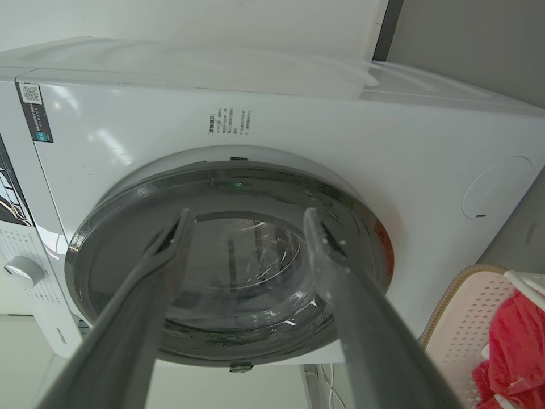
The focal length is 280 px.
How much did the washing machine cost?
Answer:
Can't tell from the photo
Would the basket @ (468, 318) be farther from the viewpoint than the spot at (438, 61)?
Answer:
no
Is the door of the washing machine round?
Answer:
Yes, the washing machine's door is round.
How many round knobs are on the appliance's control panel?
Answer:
One knob
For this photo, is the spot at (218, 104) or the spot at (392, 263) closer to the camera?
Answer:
the spot at (218, 104)
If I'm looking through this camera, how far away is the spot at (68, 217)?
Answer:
35.0 cm
